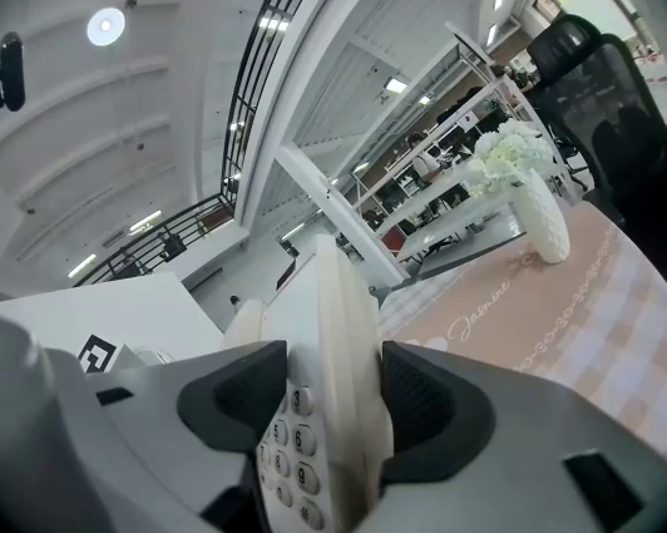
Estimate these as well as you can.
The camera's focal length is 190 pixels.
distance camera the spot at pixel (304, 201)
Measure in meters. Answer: 5.051 m.
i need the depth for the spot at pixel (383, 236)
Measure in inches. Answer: 95.0 in.
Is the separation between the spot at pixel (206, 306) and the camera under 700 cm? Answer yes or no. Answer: Yes.
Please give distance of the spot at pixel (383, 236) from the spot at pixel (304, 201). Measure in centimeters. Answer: 334.8 cm.
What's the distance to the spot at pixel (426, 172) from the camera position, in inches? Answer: 81.8 in.
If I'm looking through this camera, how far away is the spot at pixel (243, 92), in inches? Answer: 74.2 in.
